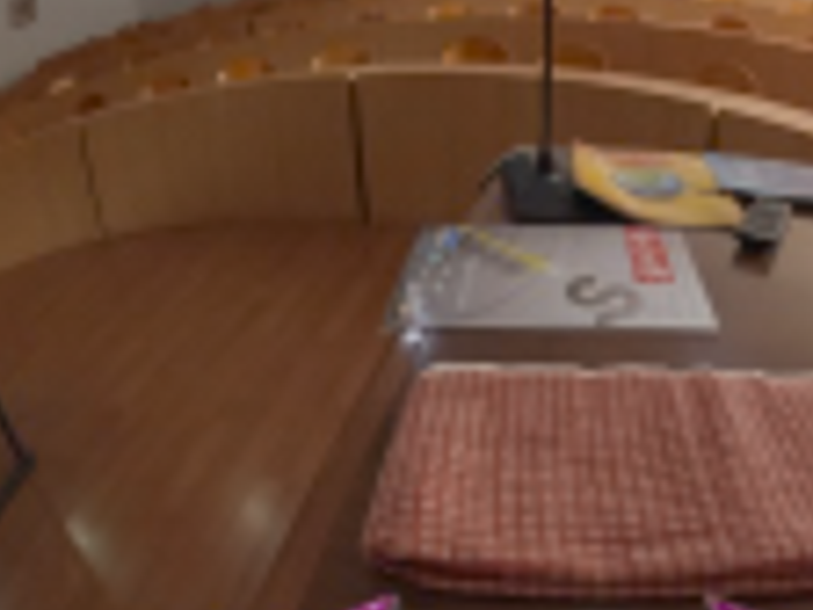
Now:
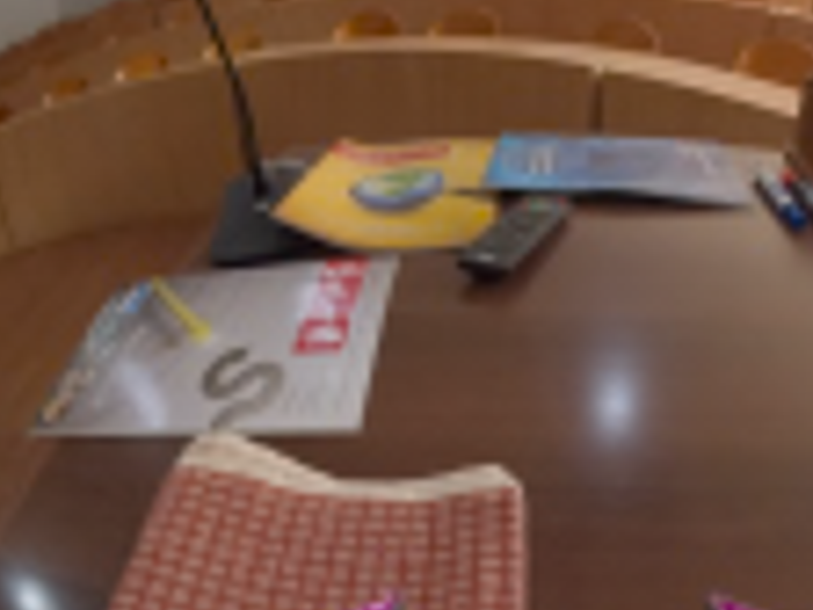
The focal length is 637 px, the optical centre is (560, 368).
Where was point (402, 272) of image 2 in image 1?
[689, 240]
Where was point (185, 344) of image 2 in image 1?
[529, 271]
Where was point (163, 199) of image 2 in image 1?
[269, 200]
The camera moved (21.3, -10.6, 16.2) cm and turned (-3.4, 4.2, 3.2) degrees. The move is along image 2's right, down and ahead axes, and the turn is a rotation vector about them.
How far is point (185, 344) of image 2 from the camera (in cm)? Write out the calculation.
In image 1: (529, 271)
Lens distortion: too large to triangulate
Estimated depth: about 43.1 cm
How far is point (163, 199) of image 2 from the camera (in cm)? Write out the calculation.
In image 1: (269, 200)
Lens distortion: too large to triangulate
Estimated depth: about 267.8 cm
